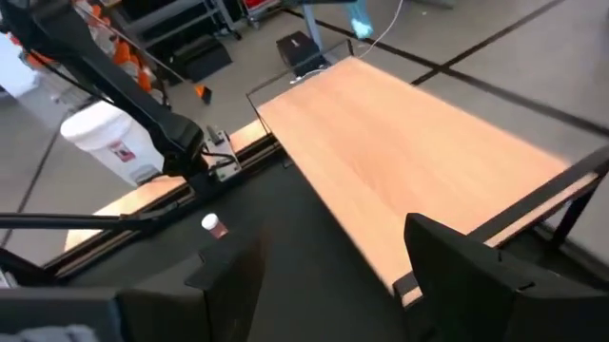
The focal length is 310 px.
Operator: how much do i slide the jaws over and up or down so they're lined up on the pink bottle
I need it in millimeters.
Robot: left by 163 mm, down by 199 mm
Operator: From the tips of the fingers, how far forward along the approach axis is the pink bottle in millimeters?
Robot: about 341 mm
